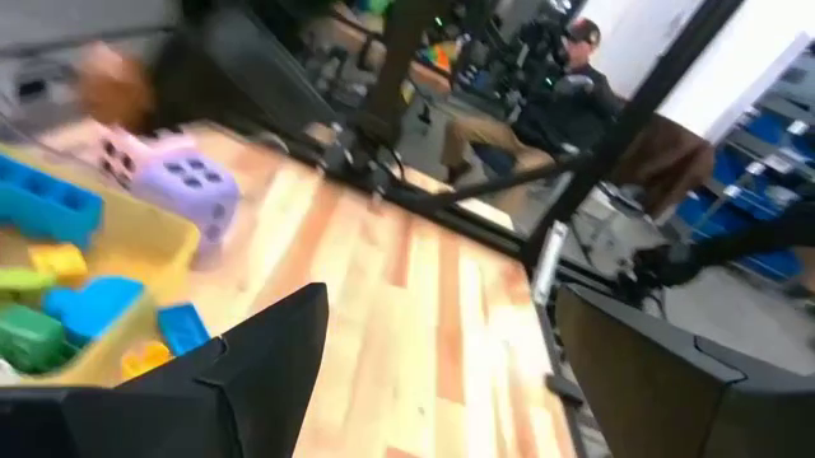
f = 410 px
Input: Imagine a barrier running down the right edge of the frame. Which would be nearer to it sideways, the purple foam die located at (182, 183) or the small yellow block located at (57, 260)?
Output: the purple foam die
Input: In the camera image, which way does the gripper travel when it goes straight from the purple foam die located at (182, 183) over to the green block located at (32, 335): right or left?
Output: left
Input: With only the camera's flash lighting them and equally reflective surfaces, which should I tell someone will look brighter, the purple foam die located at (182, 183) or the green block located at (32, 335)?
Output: the green block
